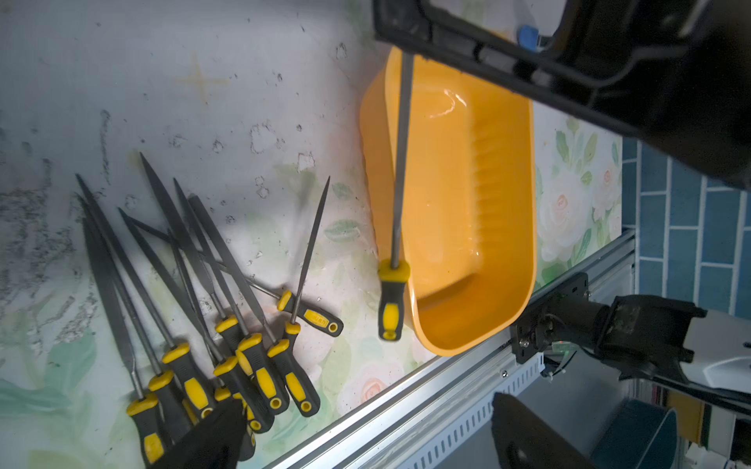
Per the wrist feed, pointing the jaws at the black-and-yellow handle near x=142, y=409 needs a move down.
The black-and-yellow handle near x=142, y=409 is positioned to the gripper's left.
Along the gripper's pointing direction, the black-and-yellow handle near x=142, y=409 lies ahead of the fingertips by 5 centimetres.
